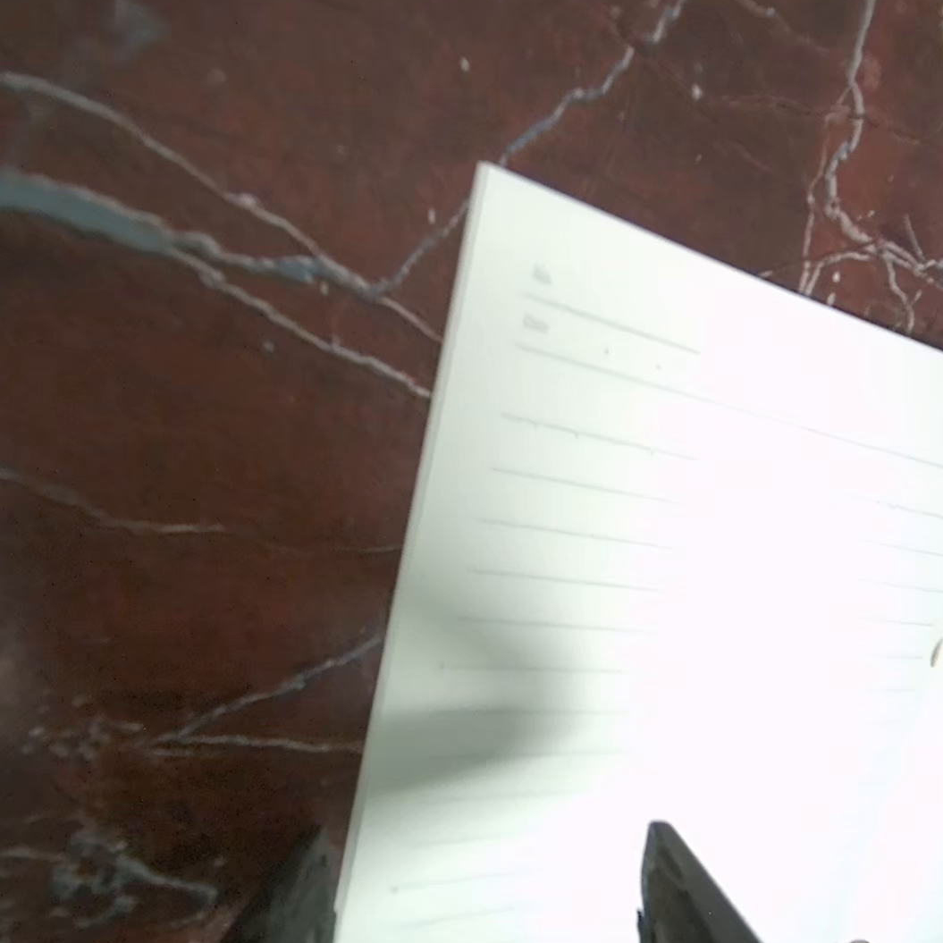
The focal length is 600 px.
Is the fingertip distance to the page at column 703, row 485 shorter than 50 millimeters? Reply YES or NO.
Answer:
NO
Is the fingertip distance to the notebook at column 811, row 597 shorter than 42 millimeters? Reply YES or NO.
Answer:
NO
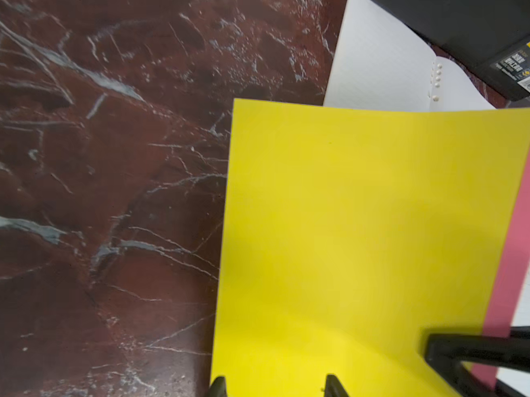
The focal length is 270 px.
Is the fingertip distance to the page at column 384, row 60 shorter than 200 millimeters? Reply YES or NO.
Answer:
NO
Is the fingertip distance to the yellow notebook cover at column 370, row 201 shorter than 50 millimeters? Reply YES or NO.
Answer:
NO
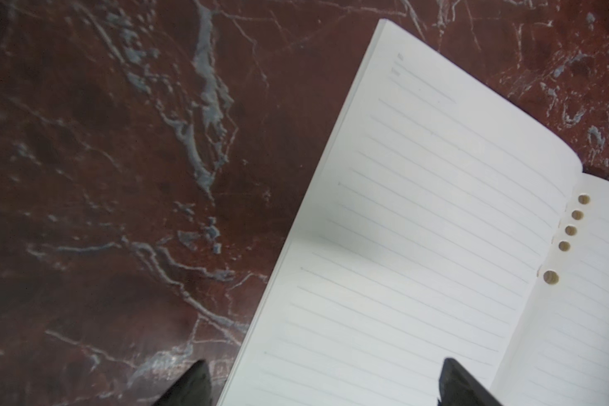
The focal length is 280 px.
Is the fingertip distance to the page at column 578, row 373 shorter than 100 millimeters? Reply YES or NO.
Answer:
NO
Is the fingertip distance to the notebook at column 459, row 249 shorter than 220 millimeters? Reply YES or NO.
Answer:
YES
